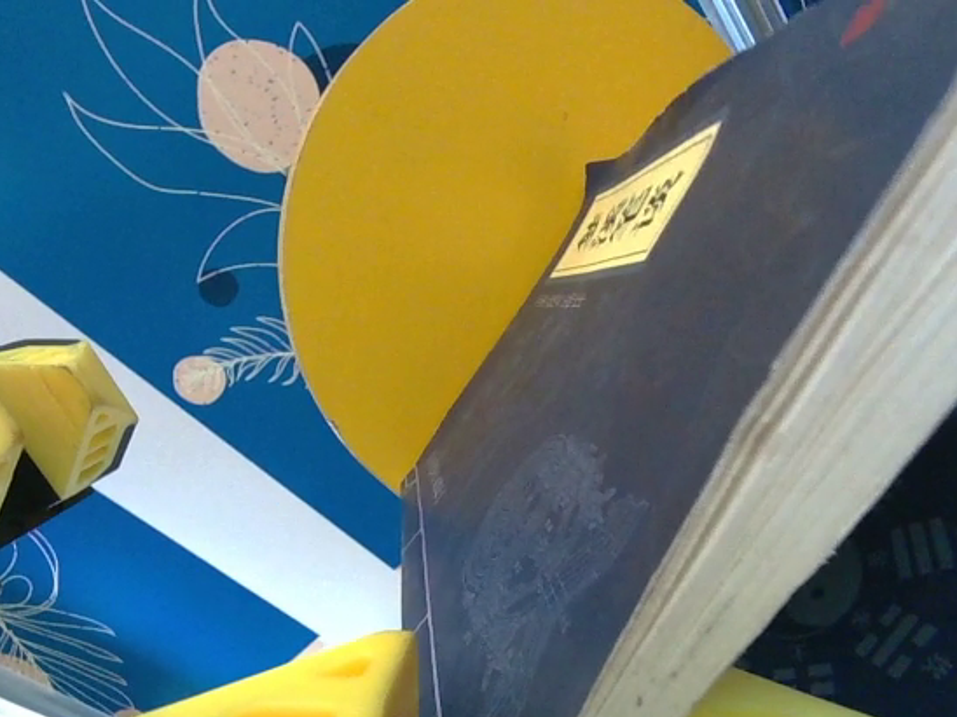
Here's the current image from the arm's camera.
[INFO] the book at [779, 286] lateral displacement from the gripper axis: 1.1 inches to the right
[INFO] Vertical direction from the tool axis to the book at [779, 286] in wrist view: up
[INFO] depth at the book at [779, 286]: 2.8 inches
